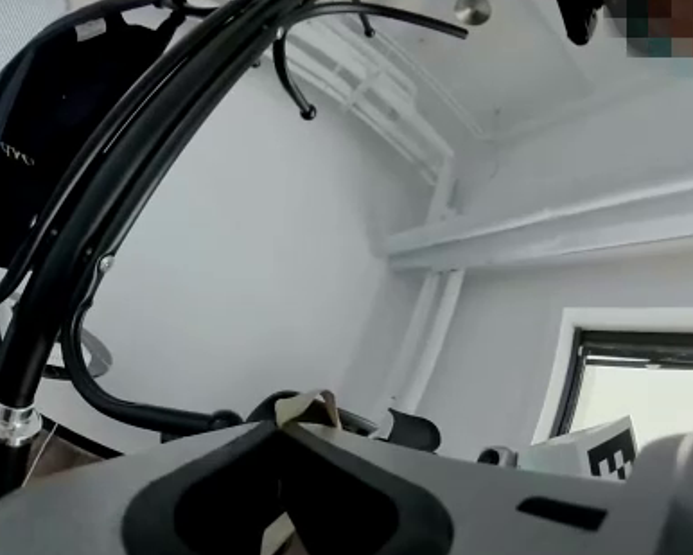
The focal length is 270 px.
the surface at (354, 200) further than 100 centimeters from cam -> Yes
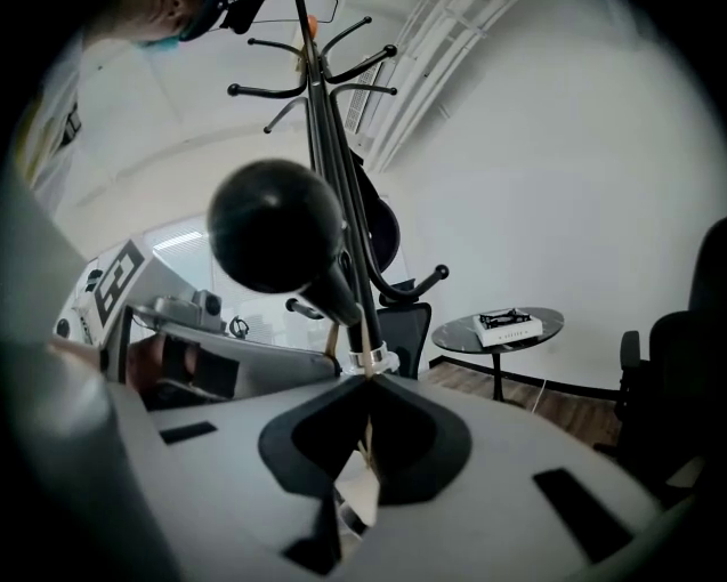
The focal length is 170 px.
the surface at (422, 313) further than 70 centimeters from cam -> Yes
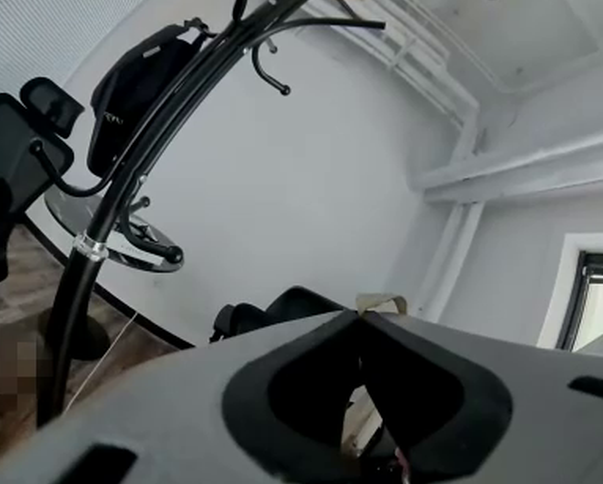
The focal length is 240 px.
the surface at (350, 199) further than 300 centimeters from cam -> No
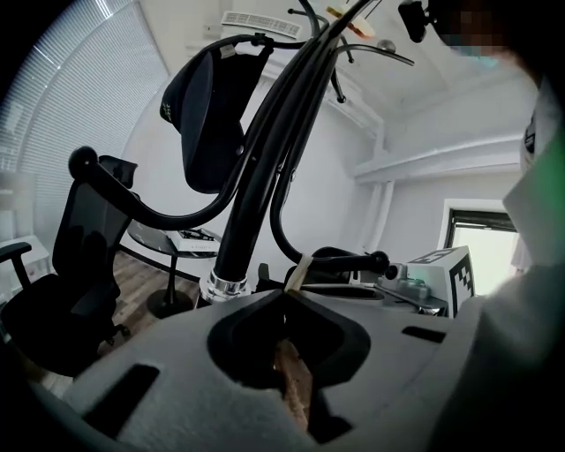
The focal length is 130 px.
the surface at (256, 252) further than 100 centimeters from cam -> Yes
